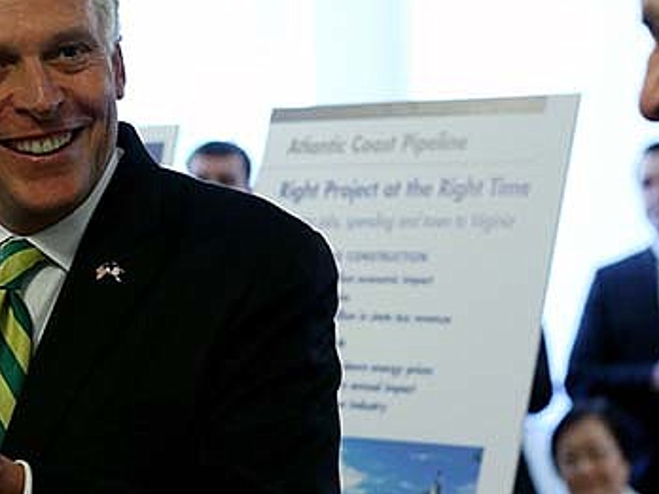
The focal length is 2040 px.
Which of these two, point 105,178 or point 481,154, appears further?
point 481,154

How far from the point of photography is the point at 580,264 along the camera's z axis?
24.6 ft

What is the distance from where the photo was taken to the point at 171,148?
4.18 meters

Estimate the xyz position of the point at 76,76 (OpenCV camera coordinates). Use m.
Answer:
(-0.28, -0.19, 2.28)

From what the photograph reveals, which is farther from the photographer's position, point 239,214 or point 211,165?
point 211,165

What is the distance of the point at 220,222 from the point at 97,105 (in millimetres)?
190

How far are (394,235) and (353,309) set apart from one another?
0.59 feet

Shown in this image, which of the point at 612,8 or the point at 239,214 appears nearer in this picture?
the point at 239,214

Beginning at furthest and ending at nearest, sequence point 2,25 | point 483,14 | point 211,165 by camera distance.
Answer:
point 483,14 > point 211,165 > point 2,25

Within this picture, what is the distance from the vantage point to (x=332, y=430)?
223 cm

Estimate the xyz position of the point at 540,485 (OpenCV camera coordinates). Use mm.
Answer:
(723, 817, 7005)

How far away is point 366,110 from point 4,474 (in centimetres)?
212

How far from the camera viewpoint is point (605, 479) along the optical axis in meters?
5.63

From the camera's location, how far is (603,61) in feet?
23.3

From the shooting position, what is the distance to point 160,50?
8890 millimetres

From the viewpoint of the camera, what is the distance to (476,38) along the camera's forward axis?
820 cm

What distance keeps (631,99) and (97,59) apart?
4817 millimetres

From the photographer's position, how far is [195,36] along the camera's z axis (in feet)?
29.3

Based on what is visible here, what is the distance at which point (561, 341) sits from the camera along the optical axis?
7.66 metres

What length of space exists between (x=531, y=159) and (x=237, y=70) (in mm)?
5397

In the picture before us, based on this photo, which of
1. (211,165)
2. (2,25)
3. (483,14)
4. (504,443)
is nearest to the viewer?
(2,25)

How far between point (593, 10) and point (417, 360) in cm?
352

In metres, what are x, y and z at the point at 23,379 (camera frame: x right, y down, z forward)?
(-0.33, 0.14, 2.22)
